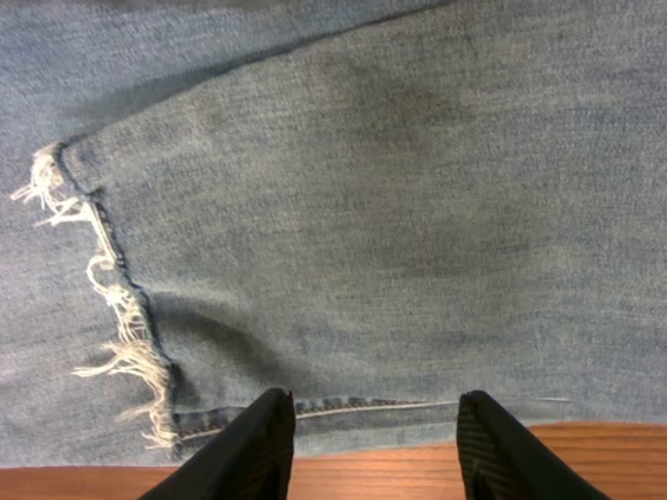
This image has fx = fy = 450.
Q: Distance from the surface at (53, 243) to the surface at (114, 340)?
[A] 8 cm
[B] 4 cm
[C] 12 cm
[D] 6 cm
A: D
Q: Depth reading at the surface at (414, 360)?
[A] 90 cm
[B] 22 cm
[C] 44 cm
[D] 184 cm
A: B
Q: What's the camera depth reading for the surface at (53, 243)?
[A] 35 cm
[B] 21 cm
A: B
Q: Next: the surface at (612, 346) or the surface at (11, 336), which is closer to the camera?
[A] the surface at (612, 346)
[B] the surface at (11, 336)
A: A
